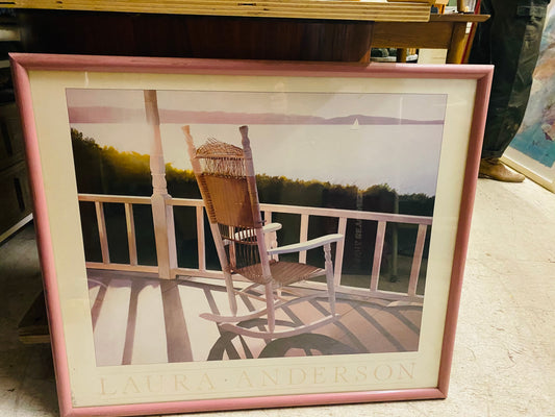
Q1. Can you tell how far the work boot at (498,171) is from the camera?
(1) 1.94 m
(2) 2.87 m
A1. 2

